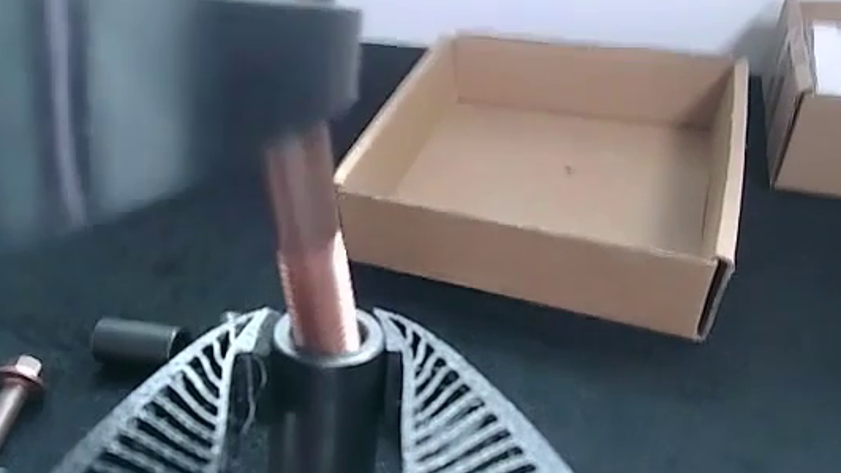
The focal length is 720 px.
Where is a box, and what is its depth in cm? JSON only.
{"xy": [544, 173], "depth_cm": 35.2}
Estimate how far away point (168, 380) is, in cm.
10.7
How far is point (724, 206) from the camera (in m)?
0.262
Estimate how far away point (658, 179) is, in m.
0.338
